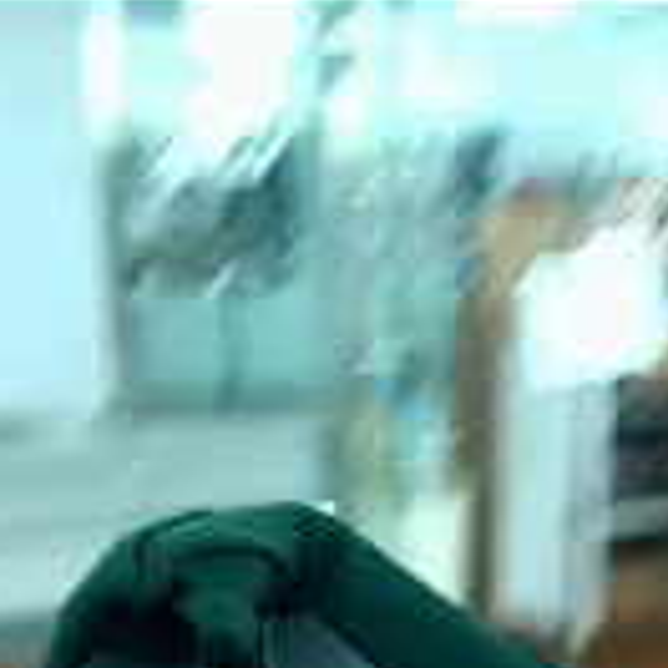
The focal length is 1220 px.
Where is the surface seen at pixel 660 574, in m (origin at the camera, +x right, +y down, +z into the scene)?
(0.614, 0.453, 2.300)

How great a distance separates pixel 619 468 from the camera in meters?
2.21

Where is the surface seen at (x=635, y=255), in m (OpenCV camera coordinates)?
(0.515, -0.133, 2.142)

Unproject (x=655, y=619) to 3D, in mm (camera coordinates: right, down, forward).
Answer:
(607, 541, 2303)

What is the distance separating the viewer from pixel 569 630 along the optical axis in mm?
2191

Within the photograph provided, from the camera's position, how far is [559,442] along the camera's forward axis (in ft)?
6.99

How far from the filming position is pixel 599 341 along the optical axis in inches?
83.82

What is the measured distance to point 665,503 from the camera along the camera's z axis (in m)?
2.26

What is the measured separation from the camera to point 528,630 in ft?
7.30

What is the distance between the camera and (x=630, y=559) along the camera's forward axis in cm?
227.0

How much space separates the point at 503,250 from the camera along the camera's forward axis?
2.20m

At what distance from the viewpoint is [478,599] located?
226.9 cm
